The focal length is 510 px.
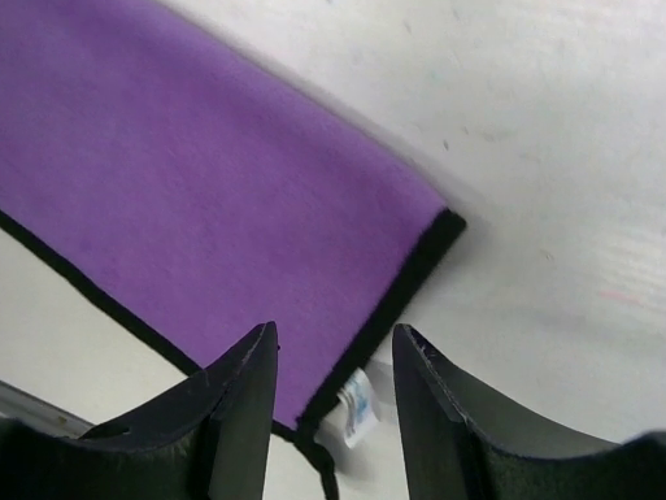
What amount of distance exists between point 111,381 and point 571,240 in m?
0.25

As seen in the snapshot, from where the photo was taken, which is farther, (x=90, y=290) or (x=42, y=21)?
(x=90, y=290)

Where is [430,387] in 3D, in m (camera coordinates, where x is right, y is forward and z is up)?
(0.018, 0.093, -0.026)

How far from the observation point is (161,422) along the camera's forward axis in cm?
7.6

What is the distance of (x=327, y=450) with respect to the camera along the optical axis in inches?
9.22

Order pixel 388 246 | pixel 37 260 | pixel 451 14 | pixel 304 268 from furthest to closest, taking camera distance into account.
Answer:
pixel 37 260, pixel 304 268, pixel 388 246, pixel 451 14

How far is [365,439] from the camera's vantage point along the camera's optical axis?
9.28 inches

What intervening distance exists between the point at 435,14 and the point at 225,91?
8.6 centimetres

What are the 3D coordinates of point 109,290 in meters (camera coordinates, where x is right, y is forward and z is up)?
(-0.112, 0.256, -0.020)

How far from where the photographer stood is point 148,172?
0.23 metres

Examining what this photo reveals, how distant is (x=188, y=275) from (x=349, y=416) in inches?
3.89

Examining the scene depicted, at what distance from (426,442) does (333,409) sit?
144mm

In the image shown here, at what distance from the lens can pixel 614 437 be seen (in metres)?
0.19

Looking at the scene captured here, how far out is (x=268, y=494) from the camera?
27.0 cm

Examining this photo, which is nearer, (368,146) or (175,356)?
(368,146)

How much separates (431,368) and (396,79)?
0.12 meters

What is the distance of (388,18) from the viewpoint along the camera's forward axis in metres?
0.18

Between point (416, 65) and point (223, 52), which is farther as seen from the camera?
point (223, 52)

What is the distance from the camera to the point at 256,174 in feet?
0.69

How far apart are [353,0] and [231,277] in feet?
0.41

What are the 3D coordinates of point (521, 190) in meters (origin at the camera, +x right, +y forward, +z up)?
(0.066, 0.179, 0.021)

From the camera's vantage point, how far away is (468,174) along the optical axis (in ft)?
0.60

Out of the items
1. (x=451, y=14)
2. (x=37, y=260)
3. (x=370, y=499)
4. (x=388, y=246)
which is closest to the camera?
(x=451, y=14)
